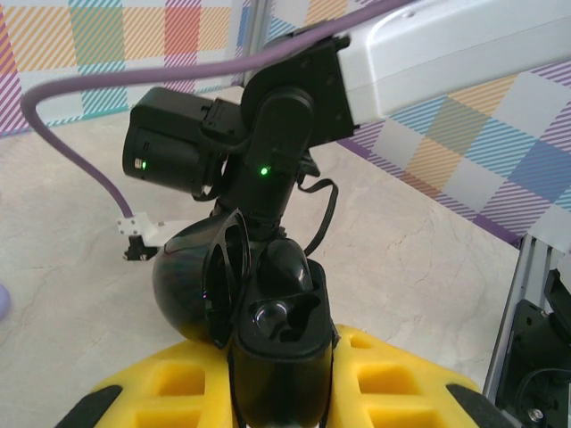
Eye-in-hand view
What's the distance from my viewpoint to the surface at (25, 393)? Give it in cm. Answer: 28.8
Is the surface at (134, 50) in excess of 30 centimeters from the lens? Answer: yes
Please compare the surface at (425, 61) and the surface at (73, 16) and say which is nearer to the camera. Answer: surface at (425, 61)
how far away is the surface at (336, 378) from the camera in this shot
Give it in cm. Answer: 6.3
